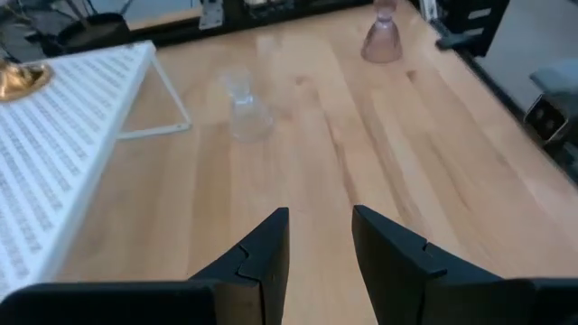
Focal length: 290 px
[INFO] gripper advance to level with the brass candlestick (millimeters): 233
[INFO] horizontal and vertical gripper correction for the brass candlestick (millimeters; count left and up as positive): [+305, +37]
